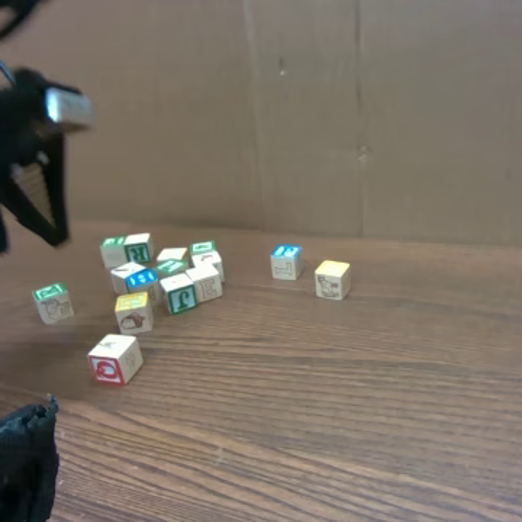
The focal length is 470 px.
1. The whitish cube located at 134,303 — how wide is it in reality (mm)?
Around 35 millimetres.
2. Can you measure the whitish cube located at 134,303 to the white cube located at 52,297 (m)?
Around 0.100 metres.
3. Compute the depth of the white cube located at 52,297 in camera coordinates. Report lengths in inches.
Around 19.4 inches.
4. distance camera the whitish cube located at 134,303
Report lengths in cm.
Around 46.5 centimetres.
